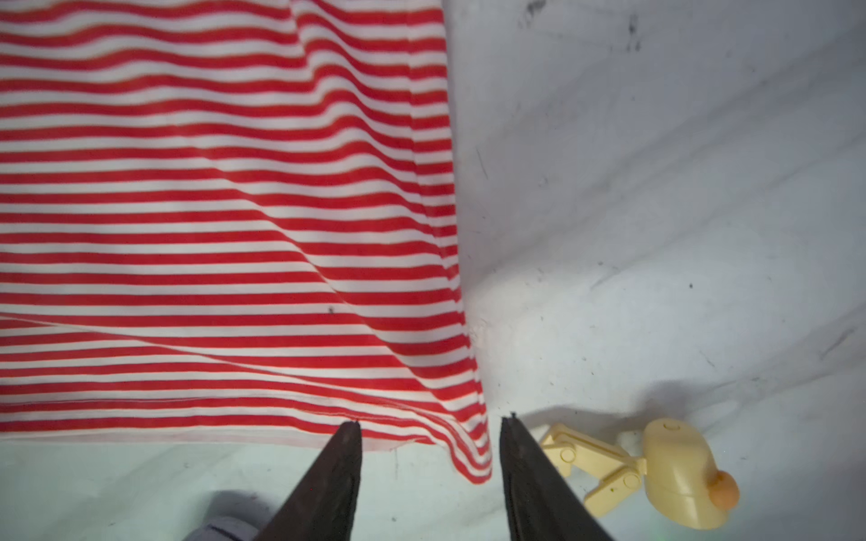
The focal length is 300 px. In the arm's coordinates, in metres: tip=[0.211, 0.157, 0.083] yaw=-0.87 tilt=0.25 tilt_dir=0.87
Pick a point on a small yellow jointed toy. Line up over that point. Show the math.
Small yellow jointed toy: at (675, 473)
Where the gripper would land: (434, 350)
Gap right in the image: about 0.115 m
Gap up in the image: about -0.051 m
Image right, in the arm's axes = (cos(yaw), sin(yaw)) = (cos(-0.87), sin(-0.87)) = (0.645, -0.764)
Image up, in the arm's axes = (-sin(yaw), cos(yaw)) = (0.764, 0.645)
Move = gap right * image right + gap up * image up = 0.115 * (0.645, -0.764) + (-0.051) * (0.764, 0.645) = (0.035, -0.121) m
Goal = tip + move = (0.211, 0.157) + (0.035, -0.121) = (0.246, 0.036) m
Distance to move = sqrt(0.035^2 + (-0.121)^2) = 0.126 m
Lined up before moving (within 0.02 m)? 0.126 >= 0.02, so no
